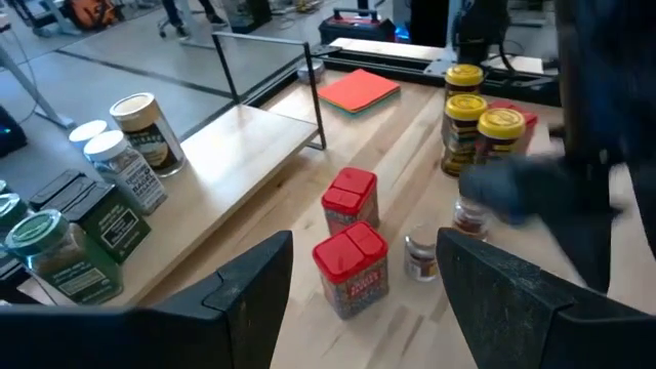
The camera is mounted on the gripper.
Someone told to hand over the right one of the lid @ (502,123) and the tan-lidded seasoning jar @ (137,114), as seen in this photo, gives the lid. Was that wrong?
No
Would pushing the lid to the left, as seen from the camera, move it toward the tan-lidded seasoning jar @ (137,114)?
Yes
